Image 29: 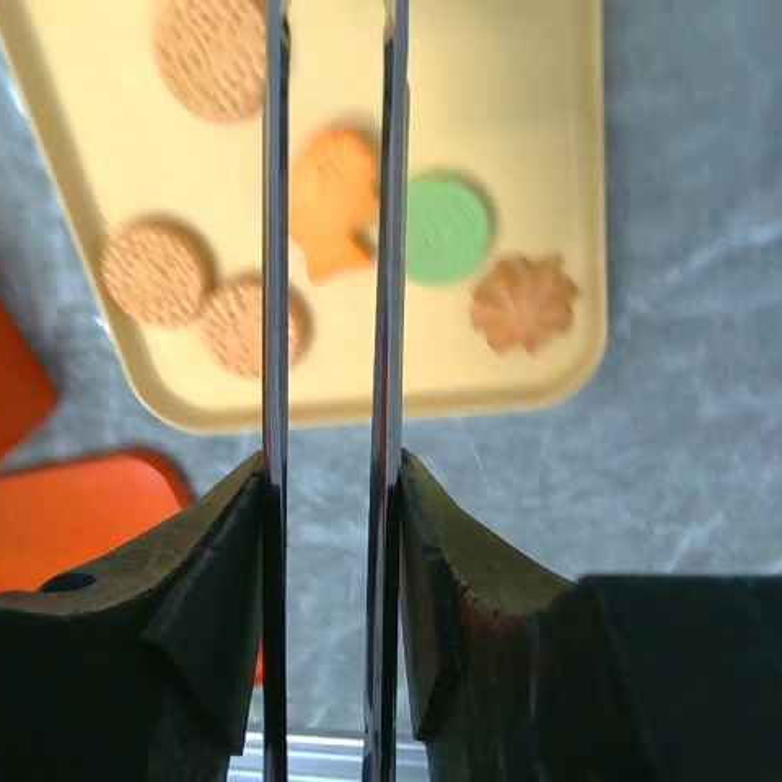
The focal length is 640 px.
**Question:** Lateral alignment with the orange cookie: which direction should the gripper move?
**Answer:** left

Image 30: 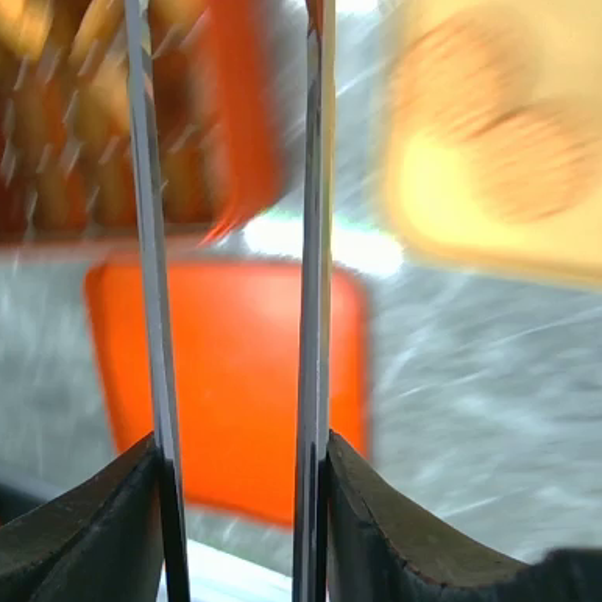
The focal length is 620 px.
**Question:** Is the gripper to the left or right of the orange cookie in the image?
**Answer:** left

